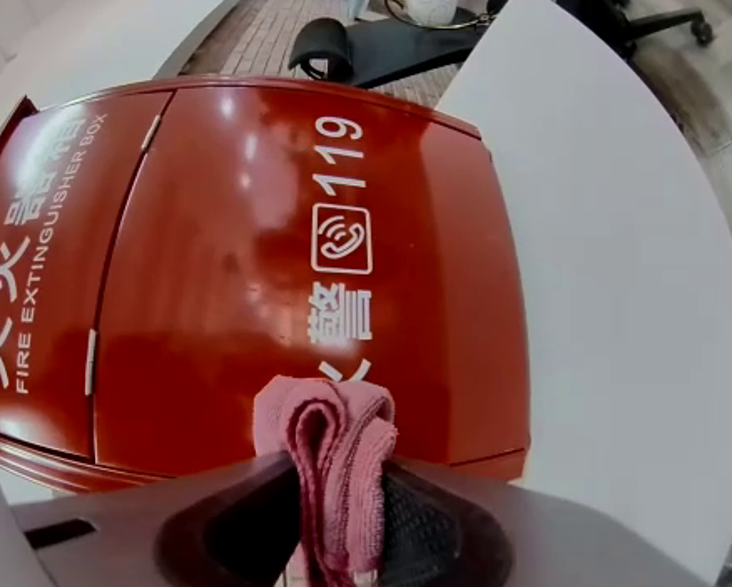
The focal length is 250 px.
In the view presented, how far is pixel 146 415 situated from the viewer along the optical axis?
9.3 centimetres

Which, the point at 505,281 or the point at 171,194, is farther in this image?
the point at 505,281

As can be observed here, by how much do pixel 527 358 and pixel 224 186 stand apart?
0.804 ft

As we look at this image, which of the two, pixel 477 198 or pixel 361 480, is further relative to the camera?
pixel 477 198

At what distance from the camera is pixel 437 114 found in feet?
0.75

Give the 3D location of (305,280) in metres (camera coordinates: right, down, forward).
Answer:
(-0.034, -0.008, 0.139)

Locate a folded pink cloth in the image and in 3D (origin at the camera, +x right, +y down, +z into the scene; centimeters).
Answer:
(330, 442), at (-1.2, 5.1, 7.8)

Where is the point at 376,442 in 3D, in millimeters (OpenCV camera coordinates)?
(5, 52, 80)

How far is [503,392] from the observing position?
0.528ft

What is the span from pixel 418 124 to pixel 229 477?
10.82 inches

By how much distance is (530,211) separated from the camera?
8.33 inches

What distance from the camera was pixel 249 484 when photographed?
5.6cm

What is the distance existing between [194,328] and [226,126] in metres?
0.15

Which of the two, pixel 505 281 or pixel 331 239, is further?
pixel 505 281

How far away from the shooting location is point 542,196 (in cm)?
20.1

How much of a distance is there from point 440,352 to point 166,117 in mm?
262

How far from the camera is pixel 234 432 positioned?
10.6 centimetres

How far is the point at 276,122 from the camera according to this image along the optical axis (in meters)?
0.17
